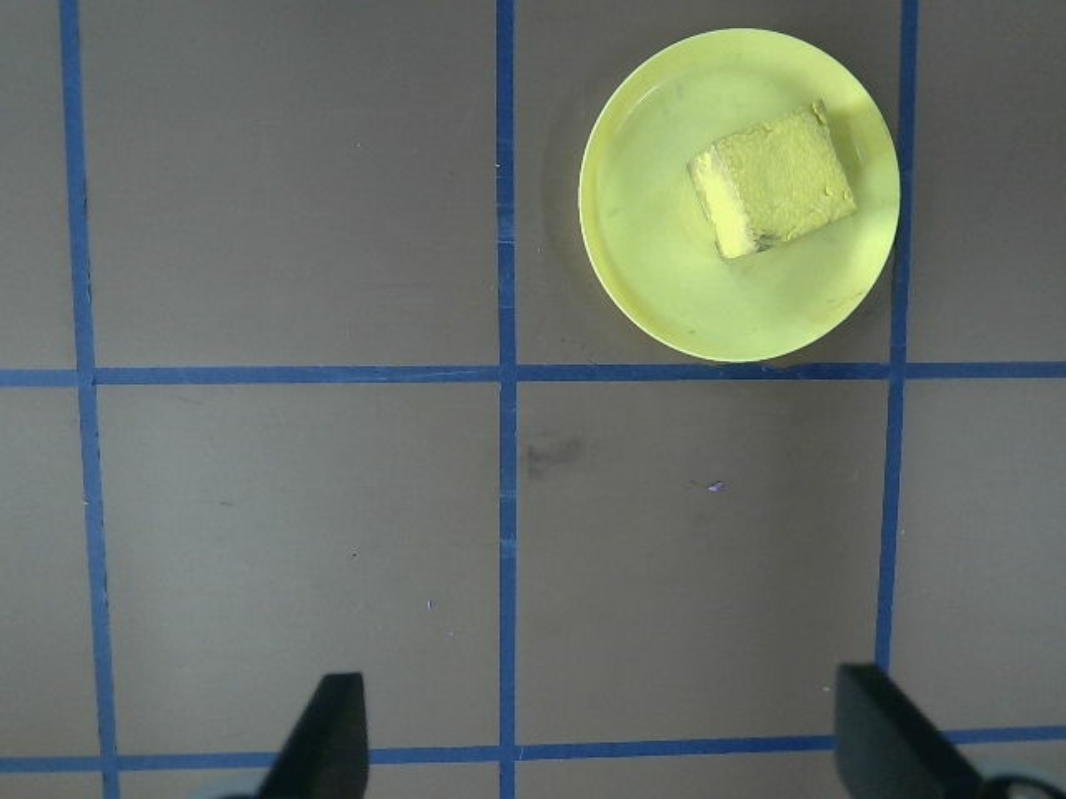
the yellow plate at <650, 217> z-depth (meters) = 0.447
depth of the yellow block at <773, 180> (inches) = 15.3
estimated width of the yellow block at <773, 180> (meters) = 0.076
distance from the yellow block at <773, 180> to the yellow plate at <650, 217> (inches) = 3.1
